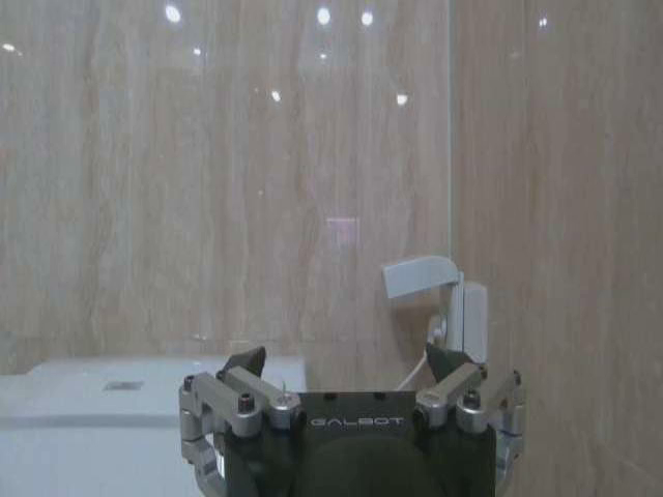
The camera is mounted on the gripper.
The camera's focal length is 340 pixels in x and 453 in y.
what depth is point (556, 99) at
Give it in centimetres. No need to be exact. 36 cm
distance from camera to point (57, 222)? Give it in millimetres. 601 mm
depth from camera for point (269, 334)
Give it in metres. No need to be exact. 0.60 m
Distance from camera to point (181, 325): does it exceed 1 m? no
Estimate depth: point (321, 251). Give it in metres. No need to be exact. 0.59 m
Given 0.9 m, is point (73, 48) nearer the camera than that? yes
